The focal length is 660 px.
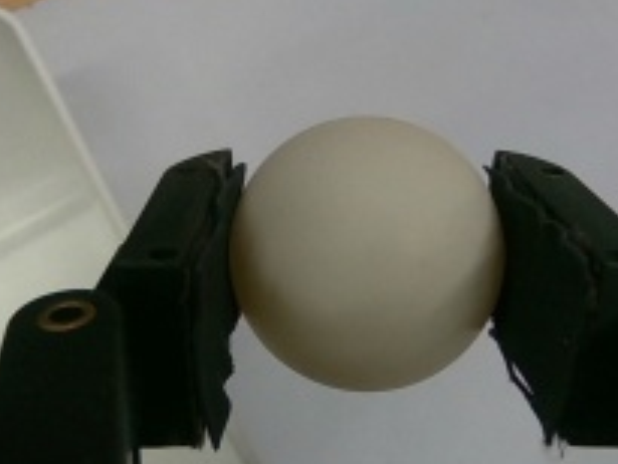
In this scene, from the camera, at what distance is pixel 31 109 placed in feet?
0.80

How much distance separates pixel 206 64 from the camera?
0.31 meters

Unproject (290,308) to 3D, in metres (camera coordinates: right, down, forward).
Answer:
(-0.002, 0.010, 0.086)

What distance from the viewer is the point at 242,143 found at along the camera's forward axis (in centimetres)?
29.4

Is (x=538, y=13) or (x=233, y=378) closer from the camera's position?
(x=233, y=378)

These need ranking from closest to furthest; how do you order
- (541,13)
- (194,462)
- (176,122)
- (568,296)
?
(568,296), (194,462), (176,122), (541,13)

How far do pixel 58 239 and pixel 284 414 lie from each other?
0.392ft

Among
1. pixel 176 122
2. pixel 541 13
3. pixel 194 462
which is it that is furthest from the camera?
pixel 541 13

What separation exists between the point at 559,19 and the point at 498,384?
18.6 centimetres

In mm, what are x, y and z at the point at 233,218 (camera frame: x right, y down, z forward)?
(-11, -2, 96)

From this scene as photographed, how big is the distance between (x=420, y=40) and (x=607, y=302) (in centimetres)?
26.5

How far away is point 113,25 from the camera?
0.33m

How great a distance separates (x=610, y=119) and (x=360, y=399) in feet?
0.56

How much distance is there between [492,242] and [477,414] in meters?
0.17

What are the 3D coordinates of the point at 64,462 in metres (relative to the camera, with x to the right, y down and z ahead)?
(-0.020, 0.018, 0.053)

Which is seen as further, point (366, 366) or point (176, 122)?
point (176, 122)

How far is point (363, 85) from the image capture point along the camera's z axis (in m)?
0.31

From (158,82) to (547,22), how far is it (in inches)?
7.62

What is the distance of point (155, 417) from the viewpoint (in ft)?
0.27

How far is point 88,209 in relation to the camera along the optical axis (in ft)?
0.91

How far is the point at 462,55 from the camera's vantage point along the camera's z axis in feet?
1.02

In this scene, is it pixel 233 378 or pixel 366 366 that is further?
pixel 233 378

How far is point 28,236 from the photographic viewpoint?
0.28 metres
